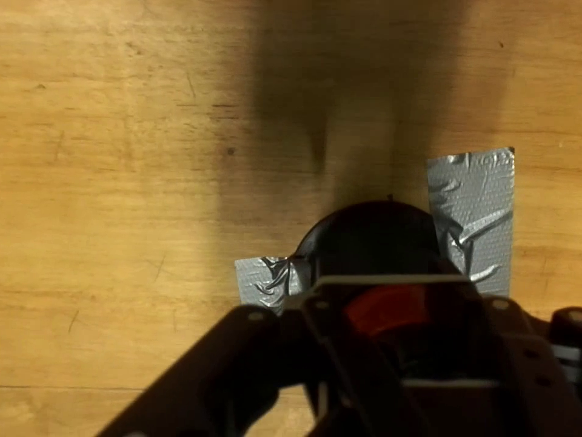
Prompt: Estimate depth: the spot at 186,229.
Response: roughly 25.6 centimeters

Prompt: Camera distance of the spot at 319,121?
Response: roughly 23.5 centimeters

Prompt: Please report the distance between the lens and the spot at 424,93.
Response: roughly 22.9 centimeters

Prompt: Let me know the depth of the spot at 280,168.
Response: roughly 24.3 centimeters

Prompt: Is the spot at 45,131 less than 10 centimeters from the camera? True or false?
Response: false

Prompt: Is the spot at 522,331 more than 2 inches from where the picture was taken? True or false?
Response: true

